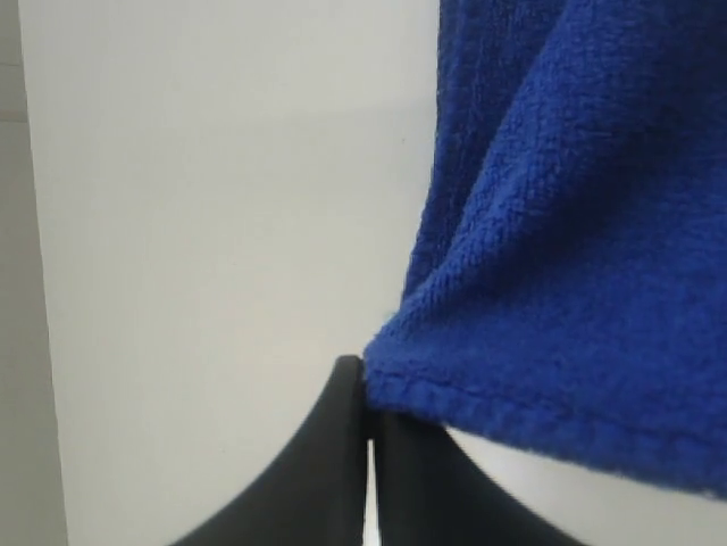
The distance between the camera and the spot at pixel x=189, y=47 comes out to 21.7 cm.
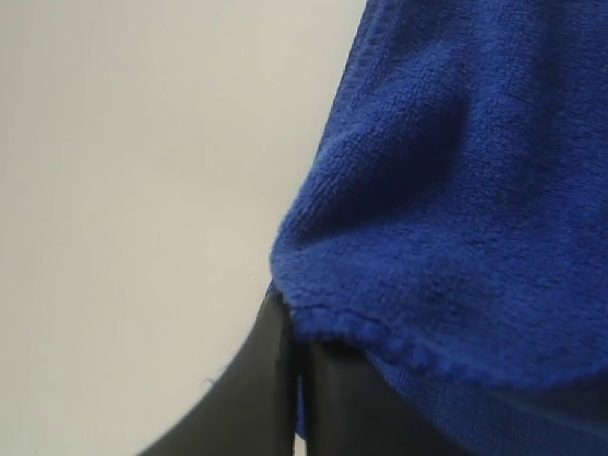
The distance between the camera and the spot at pixel x=491, y=4 comes out to 15.9 cm.
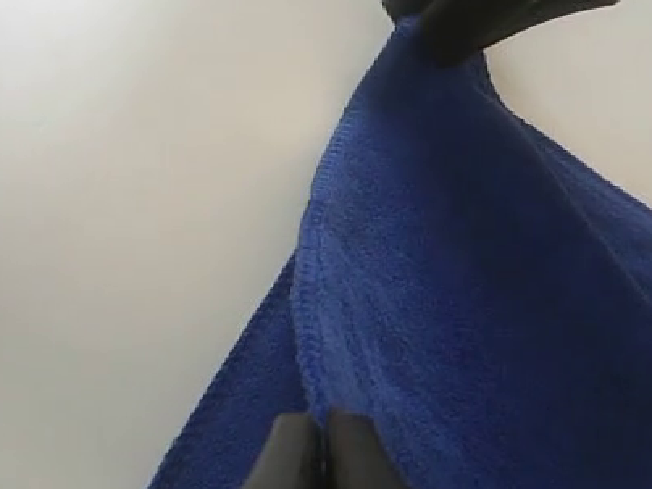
The distance between the camera and the spot at pixel x=462, y=79 comes out to 32.3 cm.
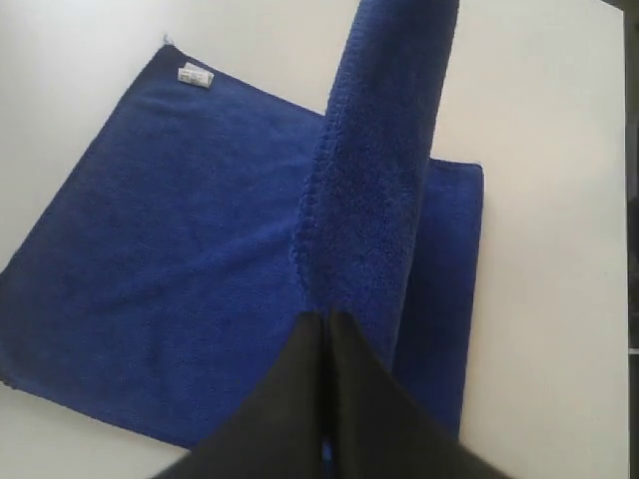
The distance between the camera and the spot at pixel x=97, y=355 comes out to 29.8 cm.
